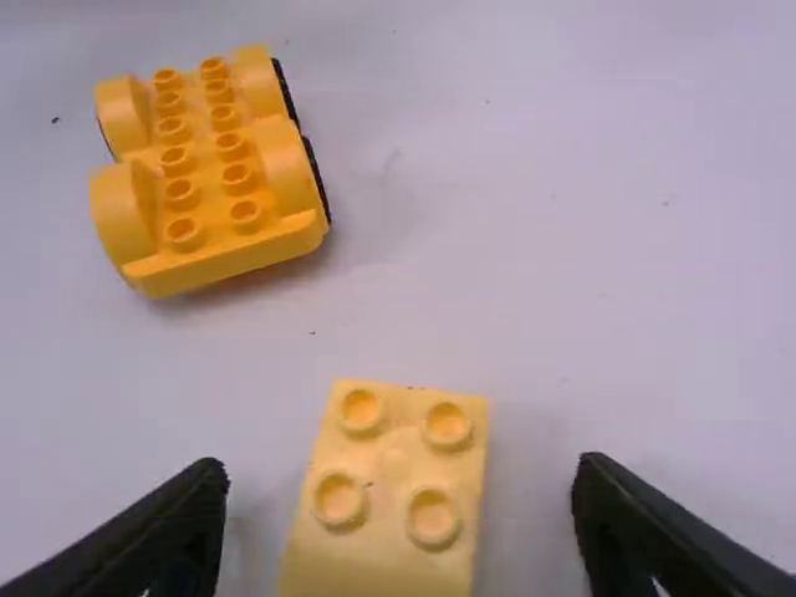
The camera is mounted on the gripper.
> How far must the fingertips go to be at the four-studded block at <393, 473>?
1.2 cm
